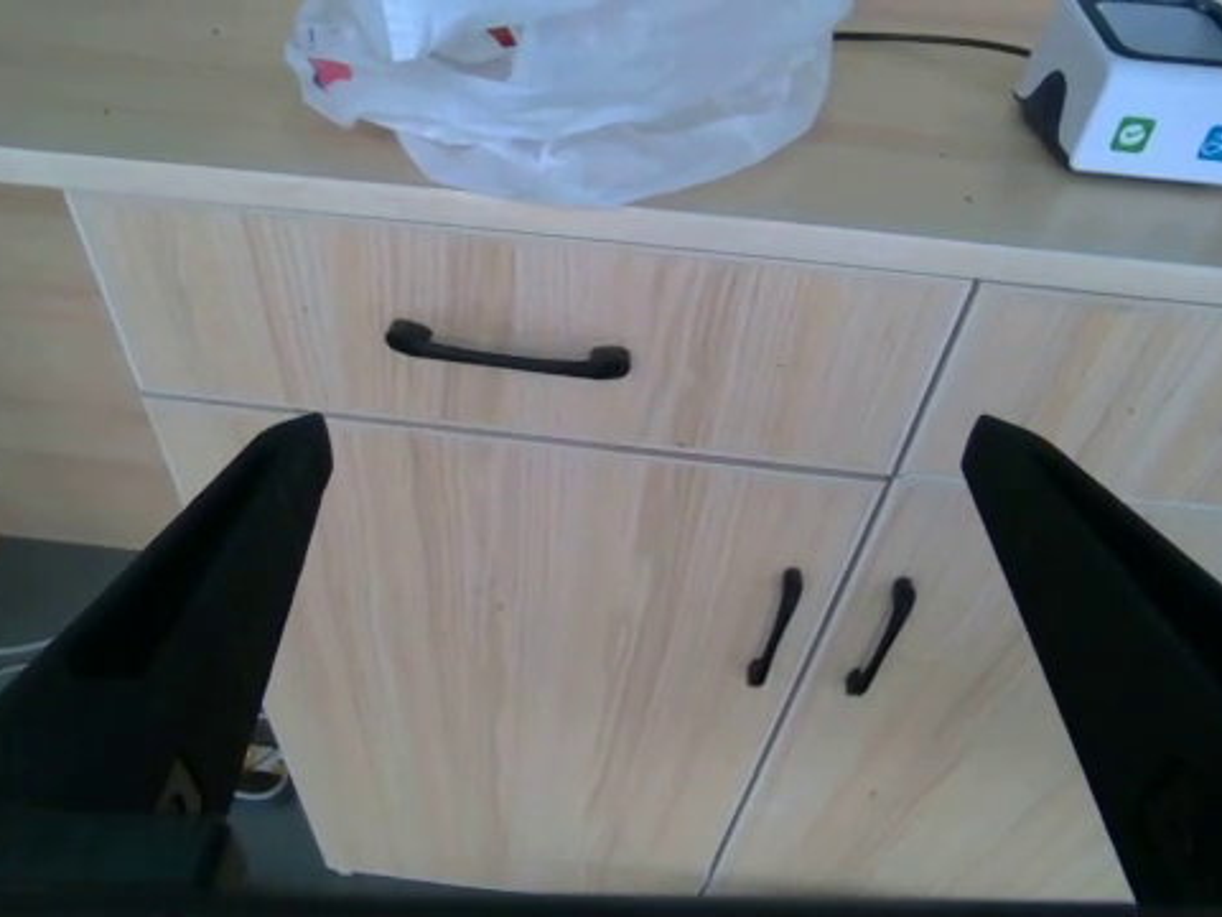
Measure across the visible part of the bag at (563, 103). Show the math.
True span ~ 26.4 cm
Endpoints: (306, 103), (823, 103)
Apparent span = 823 - 306 = 517 px
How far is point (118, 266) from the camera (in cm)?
44.4
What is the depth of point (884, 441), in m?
0.481
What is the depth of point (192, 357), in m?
0.482
